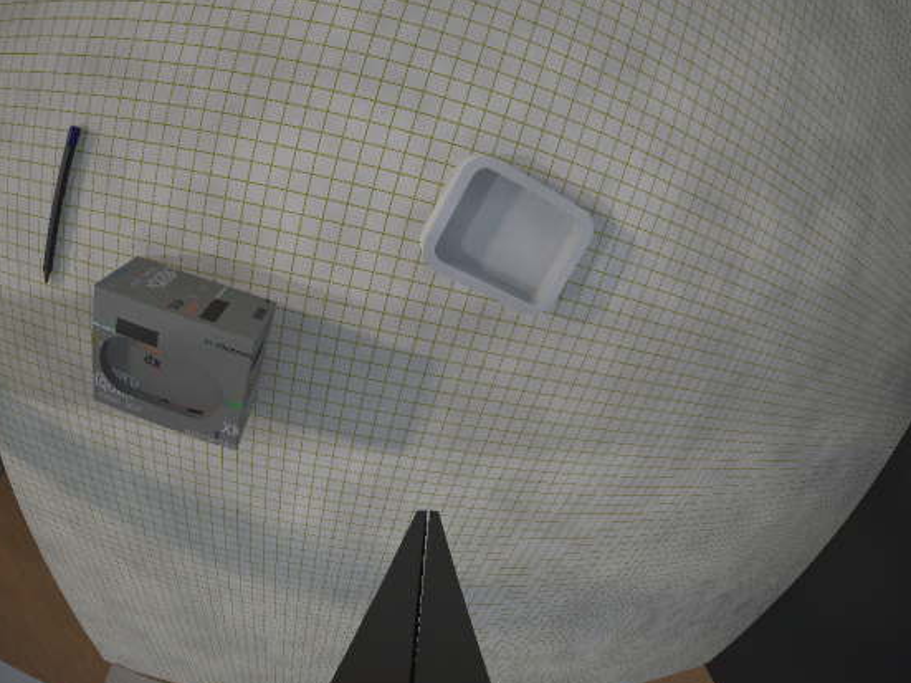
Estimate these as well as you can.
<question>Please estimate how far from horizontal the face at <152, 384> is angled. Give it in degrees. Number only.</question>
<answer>1</answer>
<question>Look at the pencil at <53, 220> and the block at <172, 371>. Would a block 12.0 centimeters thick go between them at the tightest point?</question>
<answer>no</answer>
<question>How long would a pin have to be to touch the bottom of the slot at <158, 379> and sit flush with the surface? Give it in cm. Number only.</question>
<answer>0.7</answer>
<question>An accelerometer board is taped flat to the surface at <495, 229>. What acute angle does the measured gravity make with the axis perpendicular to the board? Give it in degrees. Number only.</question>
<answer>0</answer>
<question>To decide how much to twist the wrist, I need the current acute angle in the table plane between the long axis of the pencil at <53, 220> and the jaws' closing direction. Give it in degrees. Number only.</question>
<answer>62</answer>
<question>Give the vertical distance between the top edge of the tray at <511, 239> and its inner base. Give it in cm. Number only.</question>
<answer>1.3</answer>
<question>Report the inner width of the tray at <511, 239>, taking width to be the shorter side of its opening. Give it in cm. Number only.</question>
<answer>5.1</answer>
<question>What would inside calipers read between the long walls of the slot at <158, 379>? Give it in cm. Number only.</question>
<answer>3.4</answer>
